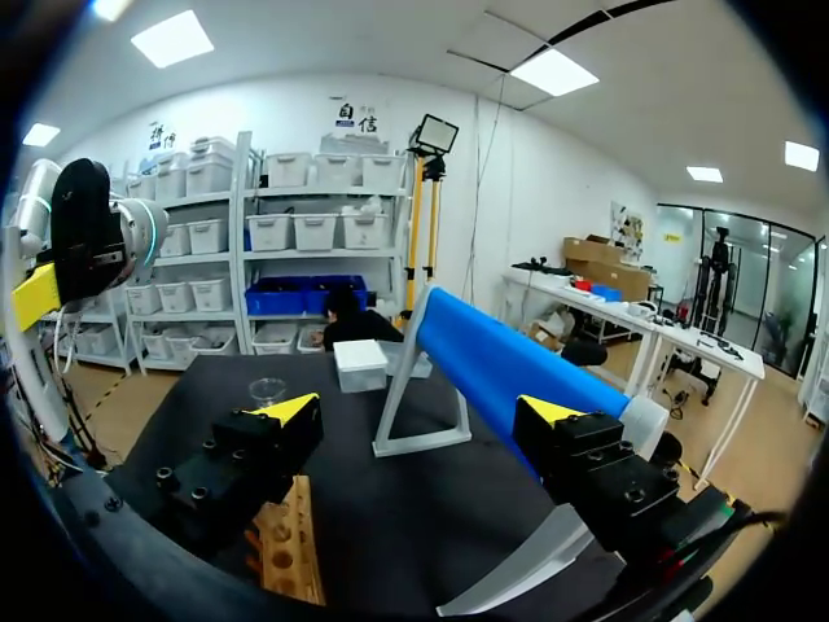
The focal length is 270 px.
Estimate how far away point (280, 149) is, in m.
1.829
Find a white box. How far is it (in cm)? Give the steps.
Position in the image: (360, 359)
Opposite edges: (337, 368), (387, 362)
Size in the image = sqrt((387 - 337)^2 + (368 - 362)^2) = 50 px
Physical size: about 10.6 cm
Depth = focal length * physical size / size in the image = 270 * 10.6 / 50 = 57.2 cm
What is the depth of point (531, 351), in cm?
16.5
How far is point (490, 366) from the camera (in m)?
0.196
